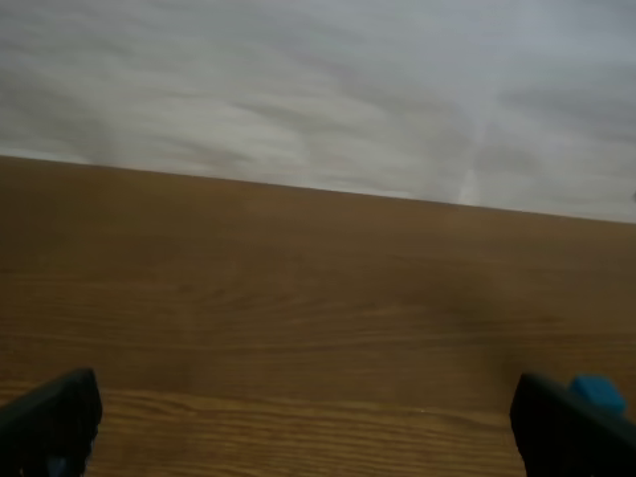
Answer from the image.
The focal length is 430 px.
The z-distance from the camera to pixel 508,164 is 63 cm.
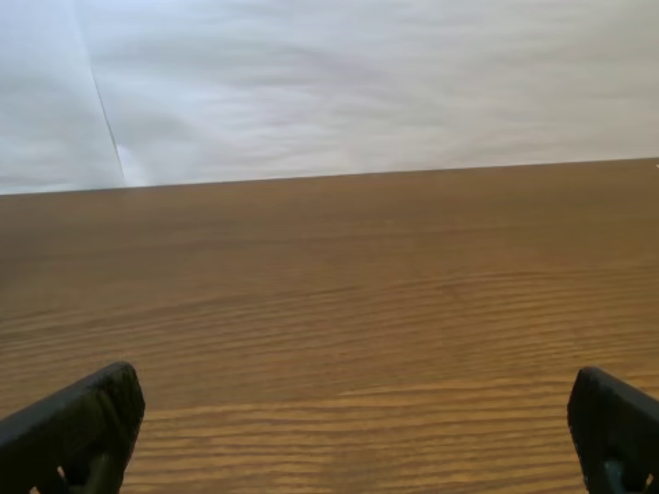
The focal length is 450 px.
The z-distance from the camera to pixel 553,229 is 48 cm.
